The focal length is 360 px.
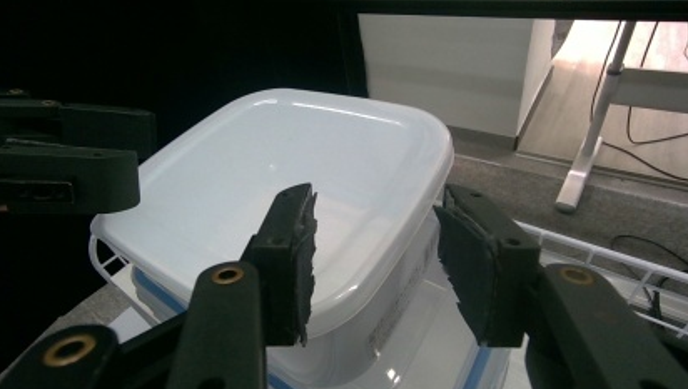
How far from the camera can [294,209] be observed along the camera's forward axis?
93mm

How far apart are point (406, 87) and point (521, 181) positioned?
0.675 metres

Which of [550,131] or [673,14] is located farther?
[550,131]

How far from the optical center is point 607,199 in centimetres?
134.7

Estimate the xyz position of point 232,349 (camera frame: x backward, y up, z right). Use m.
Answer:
(-0.053, -0.023, -0.016)

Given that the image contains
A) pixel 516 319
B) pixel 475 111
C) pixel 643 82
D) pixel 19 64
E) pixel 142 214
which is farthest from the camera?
pixel 475 111

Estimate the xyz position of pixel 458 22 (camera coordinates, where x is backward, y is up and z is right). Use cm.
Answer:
(-138.6, 66.3, 44.0)

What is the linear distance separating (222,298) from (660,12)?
0.931 metres

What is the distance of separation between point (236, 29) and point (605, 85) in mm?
1323

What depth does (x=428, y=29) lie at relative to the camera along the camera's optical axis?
58.12 inches

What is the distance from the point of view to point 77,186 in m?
0.129

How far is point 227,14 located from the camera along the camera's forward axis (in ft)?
3.976

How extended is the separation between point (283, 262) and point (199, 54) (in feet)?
4.242

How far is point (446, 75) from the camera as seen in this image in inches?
61.92

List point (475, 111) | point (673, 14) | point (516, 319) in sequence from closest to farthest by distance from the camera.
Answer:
point (516, 319) < point (673, 14) < point (475, 111)

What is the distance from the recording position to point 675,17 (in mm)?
665

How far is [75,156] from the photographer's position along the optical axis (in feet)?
0.415

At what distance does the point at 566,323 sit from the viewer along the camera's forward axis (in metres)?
0.058

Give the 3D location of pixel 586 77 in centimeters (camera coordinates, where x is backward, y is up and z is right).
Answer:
(-194.5, 63.6, 132.0)

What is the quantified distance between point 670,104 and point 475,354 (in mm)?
1580

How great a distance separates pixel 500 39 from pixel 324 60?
742mm

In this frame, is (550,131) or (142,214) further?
(550,131)

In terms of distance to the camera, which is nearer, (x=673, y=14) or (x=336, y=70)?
(x=673, y=14)
